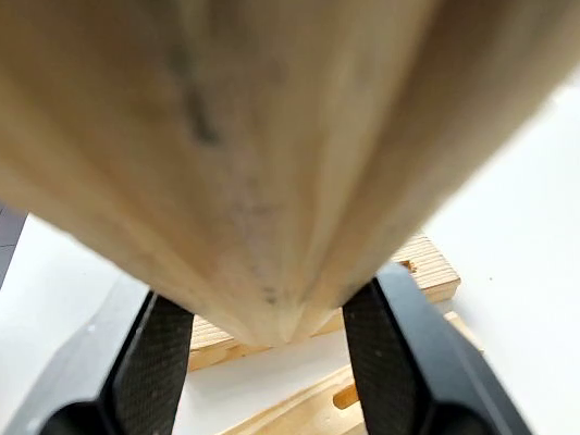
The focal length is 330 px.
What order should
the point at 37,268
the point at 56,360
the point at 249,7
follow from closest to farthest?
the point at 249,7
the point at 56,360
the point at 37,268

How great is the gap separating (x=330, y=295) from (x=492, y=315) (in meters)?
0.269

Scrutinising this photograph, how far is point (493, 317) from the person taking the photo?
281 mm

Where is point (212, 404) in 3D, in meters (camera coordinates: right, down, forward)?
(-0.053, 0.127, 0.217)

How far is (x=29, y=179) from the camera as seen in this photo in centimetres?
4.4

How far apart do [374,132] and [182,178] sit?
27mm

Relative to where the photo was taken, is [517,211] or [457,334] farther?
[517,211]

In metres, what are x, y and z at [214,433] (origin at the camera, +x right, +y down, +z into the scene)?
(-0.048, 0.140, 0.205)

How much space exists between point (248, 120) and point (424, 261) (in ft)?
0.906

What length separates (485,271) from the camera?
31.6cm

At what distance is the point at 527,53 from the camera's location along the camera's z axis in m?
0.041

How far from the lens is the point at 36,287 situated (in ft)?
0.884

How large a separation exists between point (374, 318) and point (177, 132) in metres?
0.054

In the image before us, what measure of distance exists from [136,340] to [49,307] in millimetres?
262

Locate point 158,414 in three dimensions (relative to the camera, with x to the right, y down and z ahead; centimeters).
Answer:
(-2.8, 4.2, 6.7)

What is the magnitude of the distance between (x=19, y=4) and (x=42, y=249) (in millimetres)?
333

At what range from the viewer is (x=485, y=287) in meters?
0.302

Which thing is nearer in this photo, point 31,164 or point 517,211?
point 31,164

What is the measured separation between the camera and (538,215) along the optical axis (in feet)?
1.237

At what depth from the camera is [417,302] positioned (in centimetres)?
6.9

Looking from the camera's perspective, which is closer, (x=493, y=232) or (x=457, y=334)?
(x=457, y=334)

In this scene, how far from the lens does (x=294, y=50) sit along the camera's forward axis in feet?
0.126

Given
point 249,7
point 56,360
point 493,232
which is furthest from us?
point 493,232
